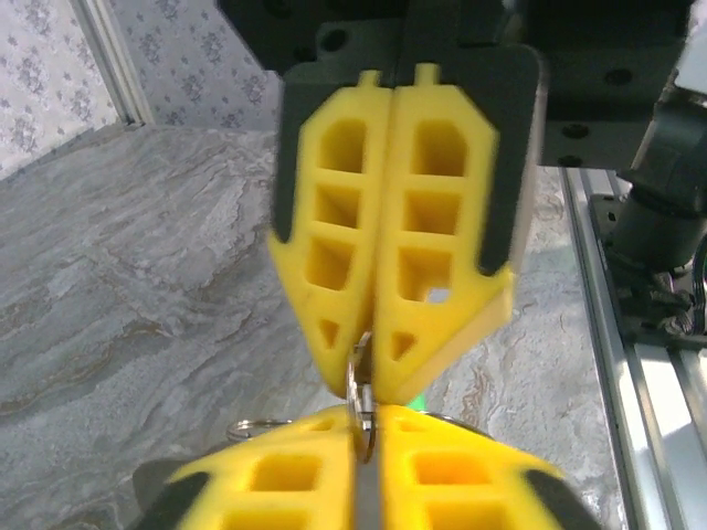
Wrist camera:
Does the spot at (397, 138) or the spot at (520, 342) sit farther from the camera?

The spot at (520, 342).

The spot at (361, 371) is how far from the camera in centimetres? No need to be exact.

9 centimetres.

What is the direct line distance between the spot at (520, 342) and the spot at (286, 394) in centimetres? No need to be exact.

18 centimetres.

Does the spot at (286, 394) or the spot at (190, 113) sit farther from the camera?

The spot at (190, 113).

